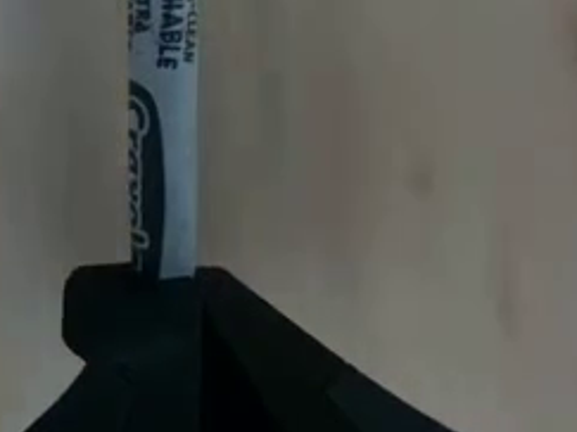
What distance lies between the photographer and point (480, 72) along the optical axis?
12.0cm

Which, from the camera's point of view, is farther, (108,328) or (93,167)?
(93,167)

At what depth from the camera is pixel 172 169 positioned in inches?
3.60

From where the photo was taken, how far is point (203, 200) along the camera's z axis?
116mm

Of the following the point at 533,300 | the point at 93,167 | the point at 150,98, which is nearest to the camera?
the point at 150,98

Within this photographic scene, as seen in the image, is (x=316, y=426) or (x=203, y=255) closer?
(x=316, y=426)

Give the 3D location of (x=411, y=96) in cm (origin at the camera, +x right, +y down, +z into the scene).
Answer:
(1.7, -1.8, 11.9)

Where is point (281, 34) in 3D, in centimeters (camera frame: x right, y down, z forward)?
(-0.1, -2.6, 11.1)

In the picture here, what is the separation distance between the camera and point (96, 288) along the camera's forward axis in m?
0.093

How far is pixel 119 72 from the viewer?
0.107 metres

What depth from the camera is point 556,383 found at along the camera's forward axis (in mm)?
140

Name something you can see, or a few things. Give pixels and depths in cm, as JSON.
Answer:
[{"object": "grey crayon", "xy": [165, 13], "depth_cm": 8.6}]

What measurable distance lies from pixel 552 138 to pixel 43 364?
0.278ft

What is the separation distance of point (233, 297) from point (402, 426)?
3.2 cm

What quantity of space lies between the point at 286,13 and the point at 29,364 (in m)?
0.066

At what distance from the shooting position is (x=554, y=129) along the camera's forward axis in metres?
0.126

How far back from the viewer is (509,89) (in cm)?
12.2
